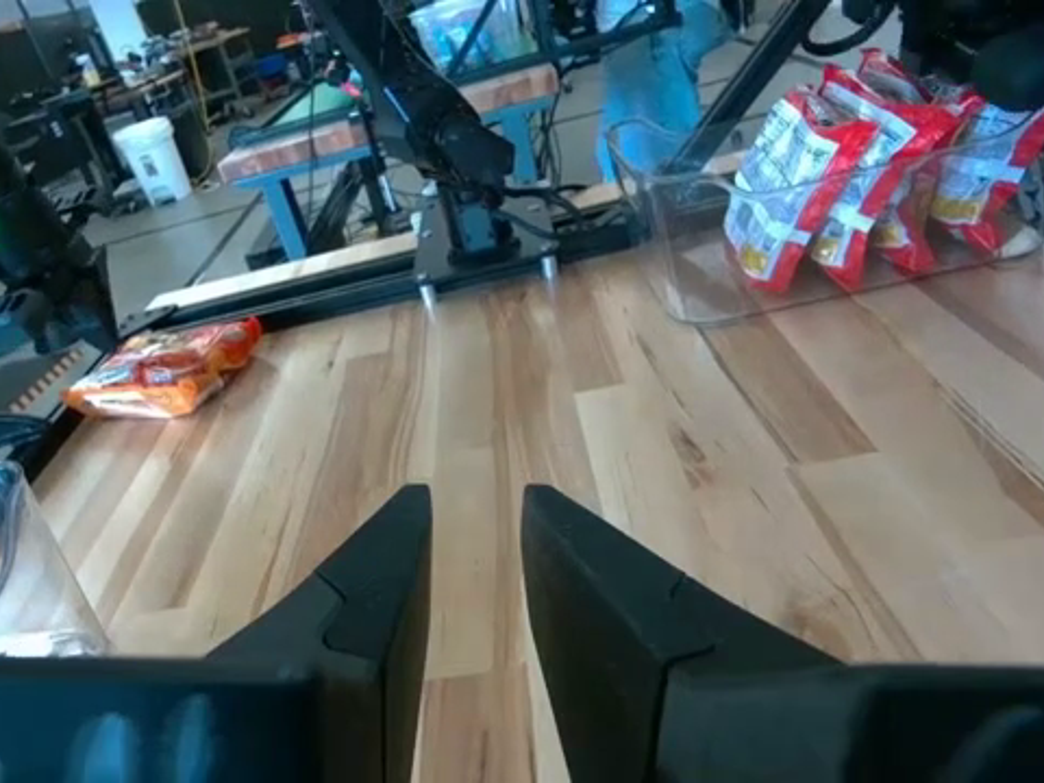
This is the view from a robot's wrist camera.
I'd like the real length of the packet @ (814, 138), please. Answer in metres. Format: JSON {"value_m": 0.115}
